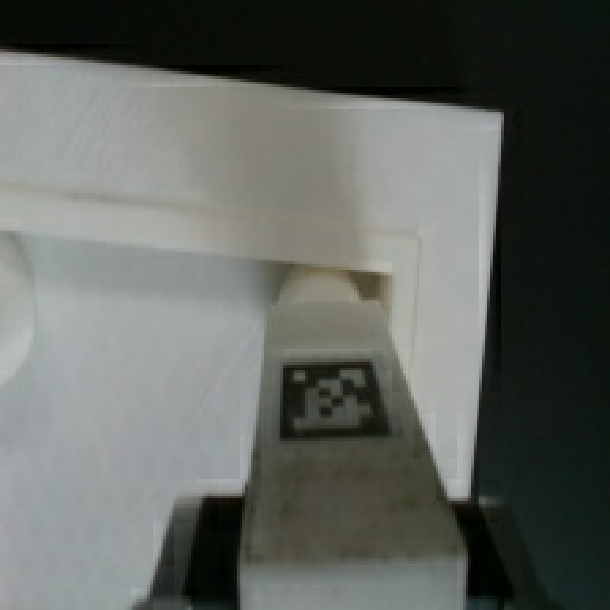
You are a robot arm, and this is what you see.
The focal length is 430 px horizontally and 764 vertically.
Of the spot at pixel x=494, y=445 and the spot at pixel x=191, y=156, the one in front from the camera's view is the spot at pixel x=191, y=156.
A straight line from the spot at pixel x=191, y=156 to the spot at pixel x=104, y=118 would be 2.3 centimeters long.
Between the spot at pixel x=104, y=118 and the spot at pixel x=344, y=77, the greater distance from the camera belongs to the spot at pixel x=344, y=77.
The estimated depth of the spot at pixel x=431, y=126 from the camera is 11.7 centimeters.
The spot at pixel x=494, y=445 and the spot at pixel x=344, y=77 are 9.3 centimeters apart.
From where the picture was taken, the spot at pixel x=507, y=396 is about 15.7 centimeters away.
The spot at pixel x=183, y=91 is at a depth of 11.4 centimeters.
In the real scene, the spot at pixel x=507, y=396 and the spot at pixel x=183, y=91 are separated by 12.5 centimeters, point to point.
